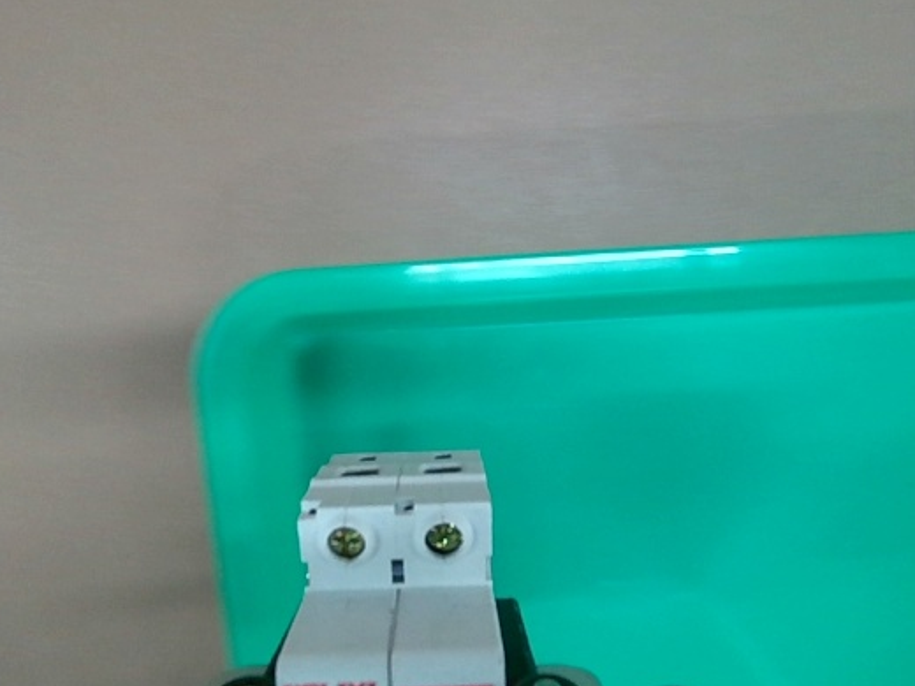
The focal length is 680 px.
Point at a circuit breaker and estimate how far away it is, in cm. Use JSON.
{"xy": [395, 649], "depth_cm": 11.3}
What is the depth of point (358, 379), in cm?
24.6
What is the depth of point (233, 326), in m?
0.215
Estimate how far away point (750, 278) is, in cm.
21.4
